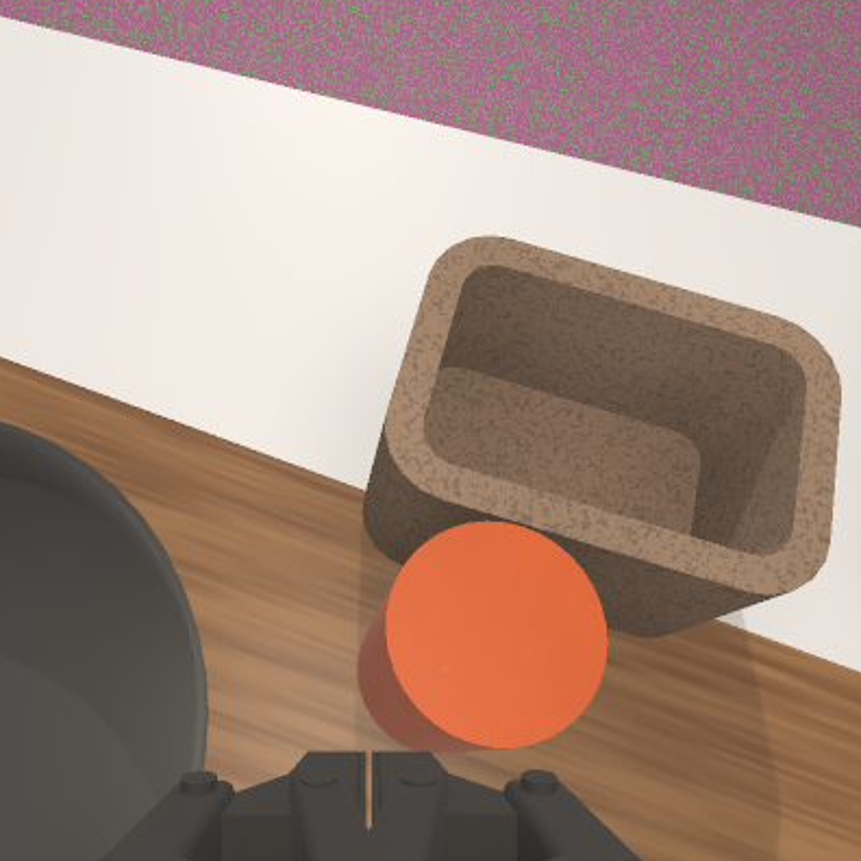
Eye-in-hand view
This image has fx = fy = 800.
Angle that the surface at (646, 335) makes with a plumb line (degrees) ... 0
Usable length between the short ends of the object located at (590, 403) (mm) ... 83
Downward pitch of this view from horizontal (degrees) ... 65
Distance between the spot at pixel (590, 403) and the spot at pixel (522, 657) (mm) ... 109
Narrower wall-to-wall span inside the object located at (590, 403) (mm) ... 53
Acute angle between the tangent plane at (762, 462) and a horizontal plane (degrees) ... 90
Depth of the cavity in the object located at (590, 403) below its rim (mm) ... 52
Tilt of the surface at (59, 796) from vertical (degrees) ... 90
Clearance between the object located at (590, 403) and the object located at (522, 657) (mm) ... 4
